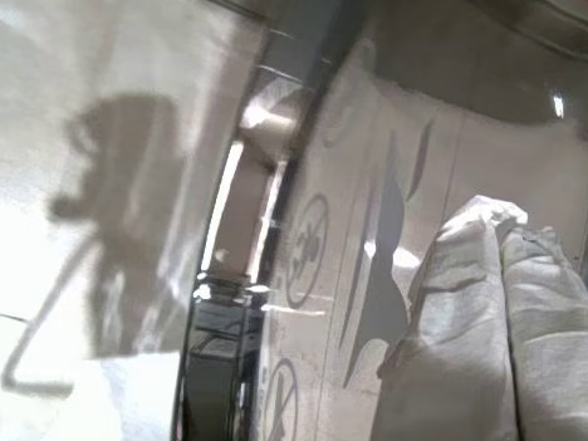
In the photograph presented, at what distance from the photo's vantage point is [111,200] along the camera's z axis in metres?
0.933

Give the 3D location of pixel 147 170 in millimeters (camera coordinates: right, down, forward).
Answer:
(-156, -54, 945)

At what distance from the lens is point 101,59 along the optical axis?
37.07 inches

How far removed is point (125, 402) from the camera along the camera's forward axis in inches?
36.21

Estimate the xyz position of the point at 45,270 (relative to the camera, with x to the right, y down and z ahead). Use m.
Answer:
(-0.255, 0.054, 0.910)

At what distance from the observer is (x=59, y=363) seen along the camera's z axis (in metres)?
0.907

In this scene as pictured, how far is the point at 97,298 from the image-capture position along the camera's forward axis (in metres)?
0.921

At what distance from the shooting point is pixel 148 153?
0.947 m

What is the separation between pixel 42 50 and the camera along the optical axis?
92.8 centimetres

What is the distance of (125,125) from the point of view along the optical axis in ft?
3.095

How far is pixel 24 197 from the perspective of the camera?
912mm

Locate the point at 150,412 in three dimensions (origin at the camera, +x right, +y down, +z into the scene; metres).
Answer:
(-0.155, 0.210, 0.922)
